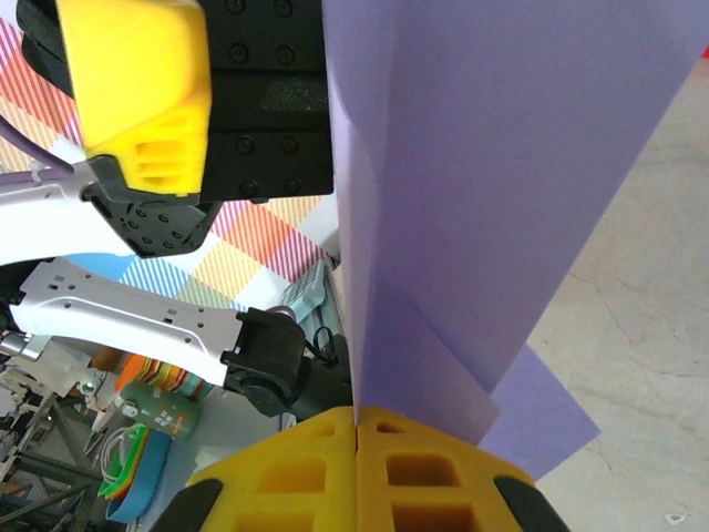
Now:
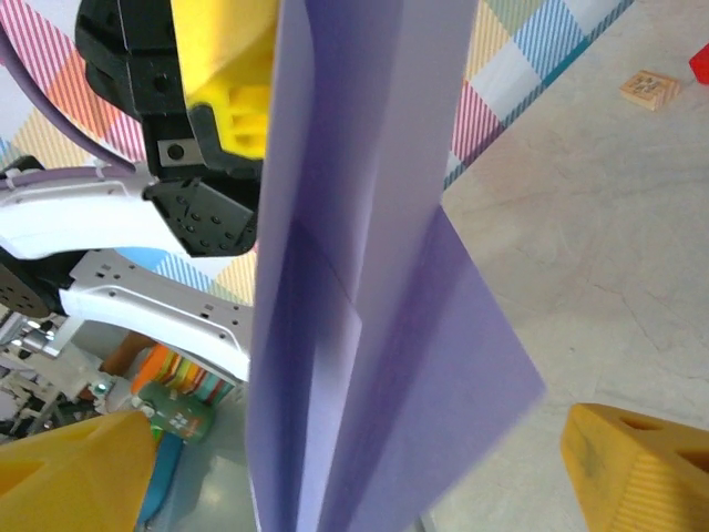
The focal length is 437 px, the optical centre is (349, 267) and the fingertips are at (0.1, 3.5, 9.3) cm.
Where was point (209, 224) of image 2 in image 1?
[156, 222]
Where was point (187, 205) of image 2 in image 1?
[131, 204]
